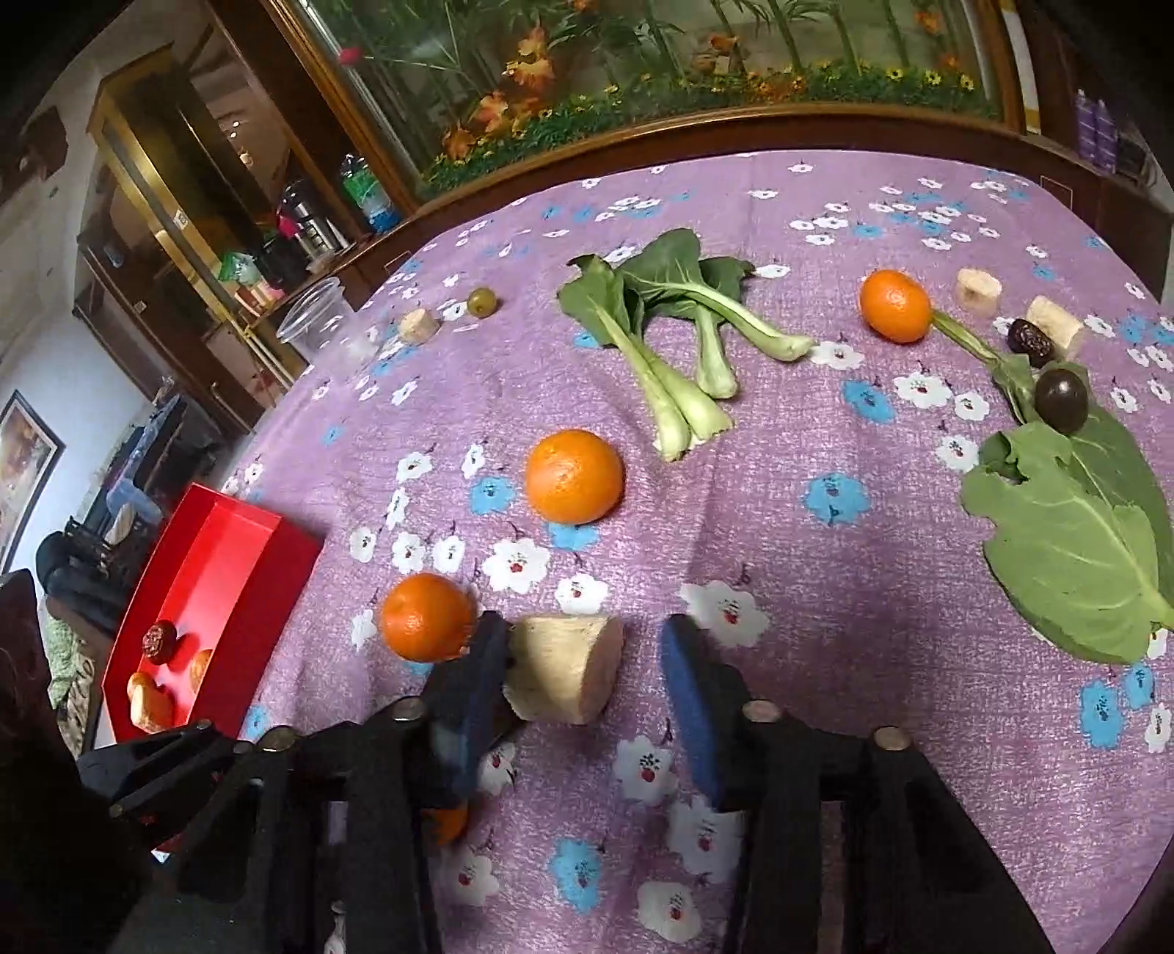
Need the farther of the tangerine and the pale banana chunk from the camera. Tell me briefly.

The tangerine is the farther one.

How wide is the tangerine where the fingers would close on it? Round it. Tell me briefly.

The tangerine: about 4 cm.

So how far away from us is the green olive in this picture? Round it. Tell me briefly.

31 cm or so.

